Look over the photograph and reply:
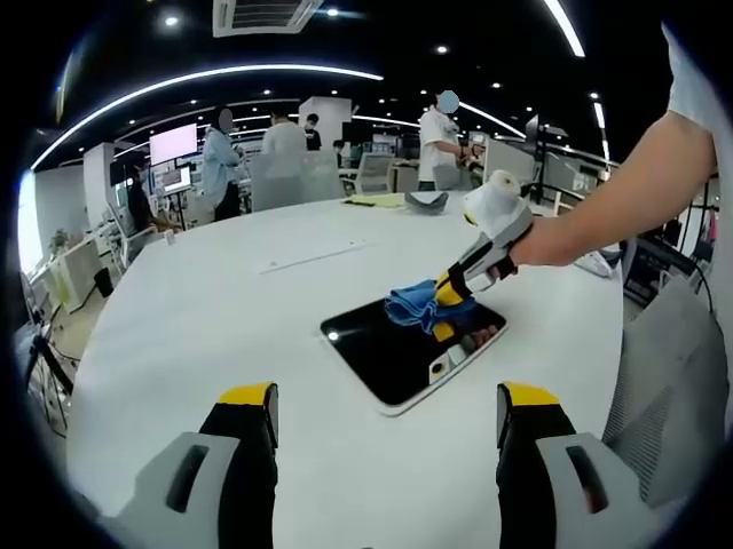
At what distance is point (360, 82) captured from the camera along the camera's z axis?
4.02 m

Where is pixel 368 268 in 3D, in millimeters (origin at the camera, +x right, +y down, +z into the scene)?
(-26, -22, 475)

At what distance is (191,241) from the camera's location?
627 mm

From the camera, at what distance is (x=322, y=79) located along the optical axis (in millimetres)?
3771

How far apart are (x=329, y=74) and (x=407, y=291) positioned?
5.47 metres

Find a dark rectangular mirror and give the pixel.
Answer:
[395,351]

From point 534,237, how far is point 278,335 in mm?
344

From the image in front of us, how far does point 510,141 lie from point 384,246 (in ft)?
20.85

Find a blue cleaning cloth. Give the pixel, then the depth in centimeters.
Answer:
[415,304], 33.3 centimeters

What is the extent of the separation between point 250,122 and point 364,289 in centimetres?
660.8

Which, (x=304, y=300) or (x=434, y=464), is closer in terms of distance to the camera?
(x=434, y=464)

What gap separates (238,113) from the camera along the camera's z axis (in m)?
4.22

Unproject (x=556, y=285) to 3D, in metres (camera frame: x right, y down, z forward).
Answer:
(0.387, 0.014, 0.437)

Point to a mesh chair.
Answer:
[670, 379]

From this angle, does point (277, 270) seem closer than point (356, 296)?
No

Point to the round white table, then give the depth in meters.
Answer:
(206, 319), 0.308 meters

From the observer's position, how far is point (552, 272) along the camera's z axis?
0.49 metres

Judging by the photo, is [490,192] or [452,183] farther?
[452,183]

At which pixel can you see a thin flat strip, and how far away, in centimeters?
(312, 256), 51.8 centimeters

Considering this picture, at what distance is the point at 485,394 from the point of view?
0.22 meters

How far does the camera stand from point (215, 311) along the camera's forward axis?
12.92 inches

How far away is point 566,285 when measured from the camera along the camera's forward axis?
439 millimetres
